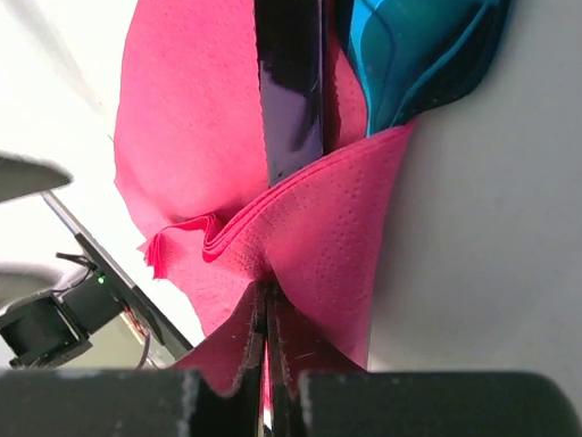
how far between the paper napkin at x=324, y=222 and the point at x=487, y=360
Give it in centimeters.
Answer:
4
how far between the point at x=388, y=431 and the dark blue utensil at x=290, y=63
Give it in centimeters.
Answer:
7
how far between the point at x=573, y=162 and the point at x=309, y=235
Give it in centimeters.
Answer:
6
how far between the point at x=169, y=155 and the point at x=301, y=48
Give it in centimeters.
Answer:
9
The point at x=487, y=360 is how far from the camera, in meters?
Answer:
0.09
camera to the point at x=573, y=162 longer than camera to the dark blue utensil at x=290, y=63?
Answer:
no
